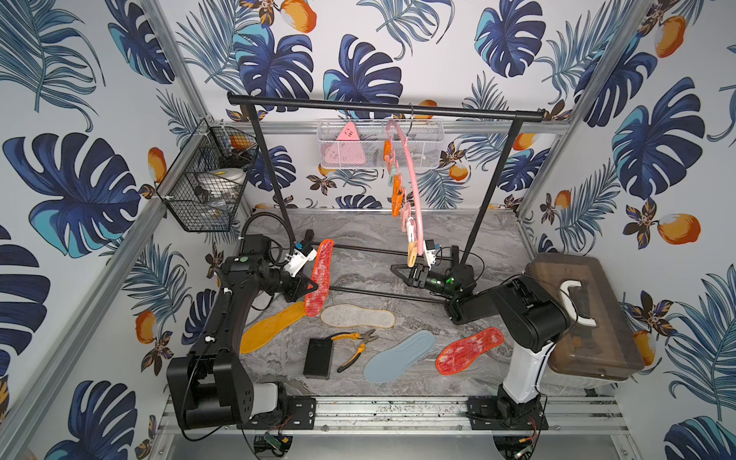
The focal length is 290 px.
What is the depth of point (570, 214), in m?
0.97
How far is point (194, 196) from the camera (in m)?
0.84
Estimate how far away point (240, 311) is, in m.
0.50
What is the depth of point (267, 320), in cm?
92.9
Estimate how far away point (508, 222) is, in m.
1.20
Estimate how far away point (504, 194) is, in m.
1.21
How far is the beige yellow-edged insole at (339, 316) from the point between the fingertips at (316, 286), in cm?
17.7
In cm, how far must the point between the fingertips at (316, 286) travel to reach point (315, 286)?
0.9
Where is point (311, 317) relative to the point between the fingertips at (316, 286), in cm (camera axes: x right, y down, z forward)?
-4.1, 11.9, 12.7
